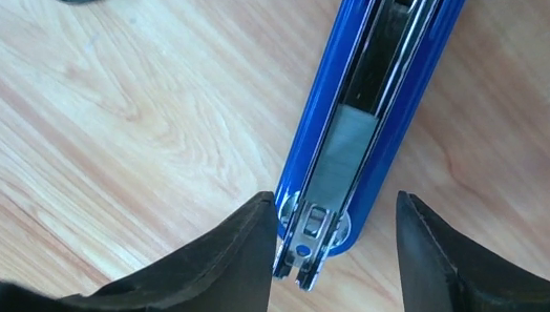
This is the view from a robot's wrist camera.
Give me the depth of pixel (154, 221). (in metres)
0.216 metres.
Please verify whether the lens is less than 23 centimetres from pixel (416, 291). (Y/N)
Y.
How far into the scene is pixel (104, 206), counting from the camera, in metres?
0.222 metres.
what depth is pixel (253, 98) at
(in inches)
6.5 inches.
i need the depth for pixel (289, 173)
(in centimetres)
14.6 centimetres.
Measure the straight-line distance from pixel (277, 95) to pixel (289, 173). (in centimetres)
3.2 centimetres.
